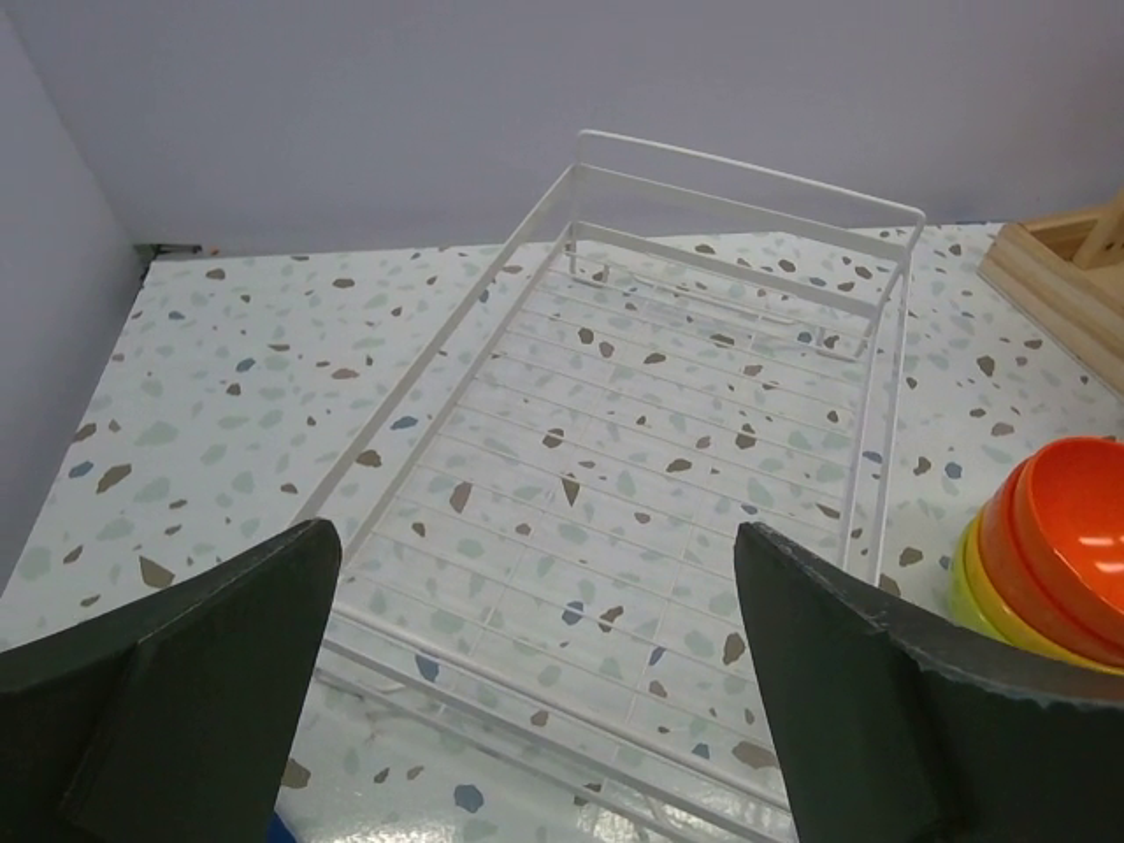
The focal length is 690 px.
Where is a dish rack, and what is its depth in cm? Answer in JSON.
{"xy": [670, 390], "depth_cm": 53.0}
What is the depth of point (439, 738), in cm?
36.1
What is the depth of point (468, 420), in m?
0.51
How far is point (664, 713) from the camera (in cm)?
37.3
